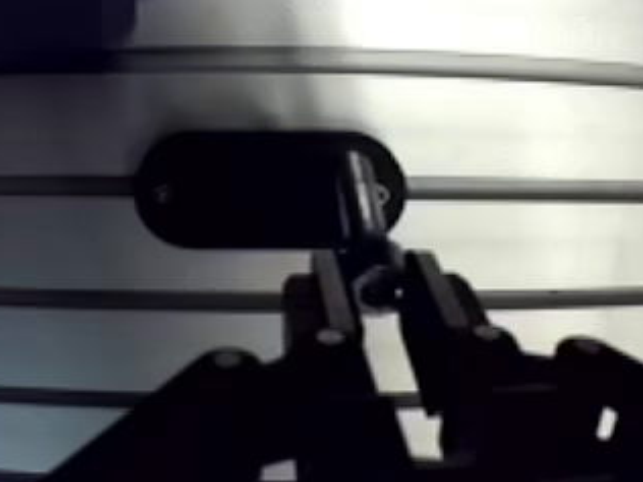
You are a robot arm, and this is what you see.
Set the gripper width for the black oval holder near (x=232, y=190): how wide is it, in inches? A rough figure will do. 2
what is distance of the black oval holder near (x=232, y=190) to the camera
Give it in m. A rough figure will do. 0.29
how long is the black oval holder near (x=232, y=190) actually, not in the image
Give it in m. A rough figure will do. 0.10
